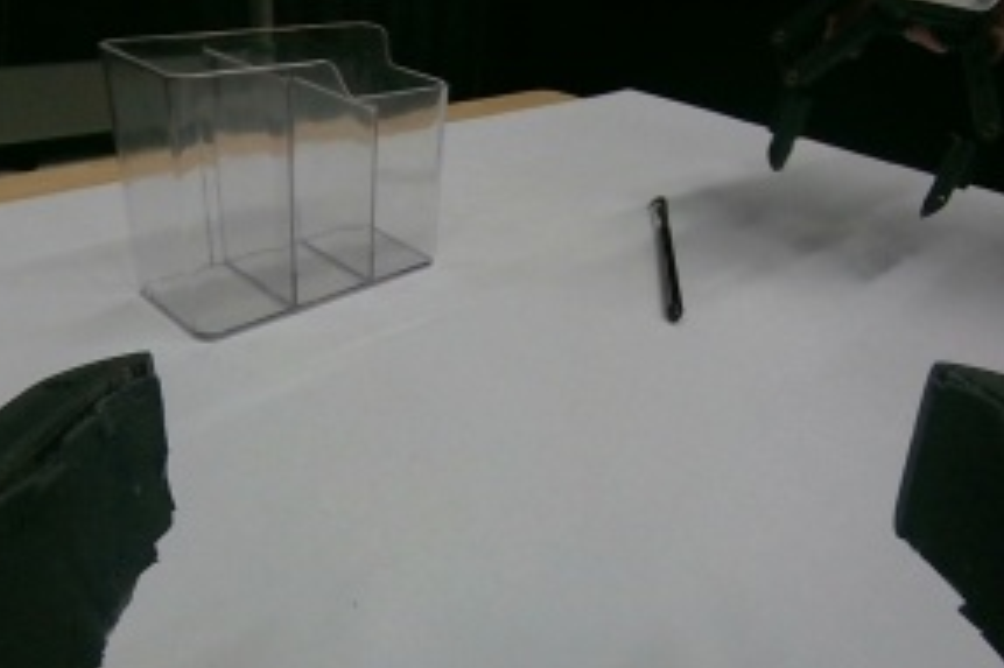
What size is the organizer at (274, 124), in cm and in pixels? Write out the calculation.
Actual span ≈ 13.2 cm
Edges: (124, 192), (438, 165)
Apparent span = sqrt((438 - 124)^2 + (192 - 165)^2) = 315 px
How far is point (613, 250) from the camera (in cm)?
41.2
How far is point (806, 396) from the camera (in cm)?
30.7
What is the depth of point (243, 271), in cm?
29.7
